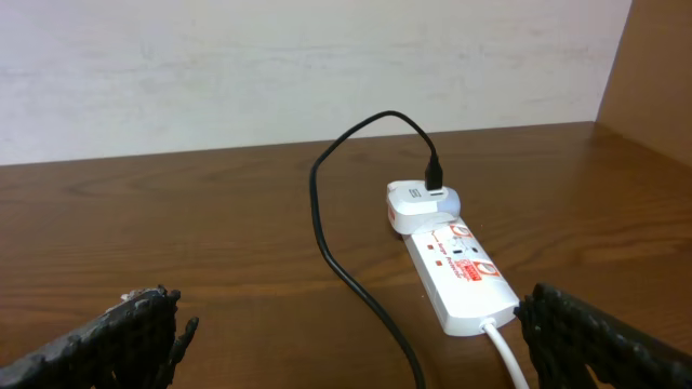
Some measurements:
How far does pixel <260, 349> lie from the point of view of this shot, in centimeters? 27.2 centimeters from the camera.
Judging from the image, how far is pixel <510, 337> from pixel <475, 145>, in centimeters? My estimate is 38.1 centimeters.
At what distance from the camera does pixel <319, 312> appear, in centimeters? 29.9 centimeters, roughly.
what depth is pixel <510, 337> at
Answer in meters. 0.268 meters.
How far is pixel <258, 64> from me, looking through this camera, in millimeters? Looks like 542 millimeters.
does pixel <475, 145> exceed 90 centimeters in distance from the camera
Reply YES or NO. NO
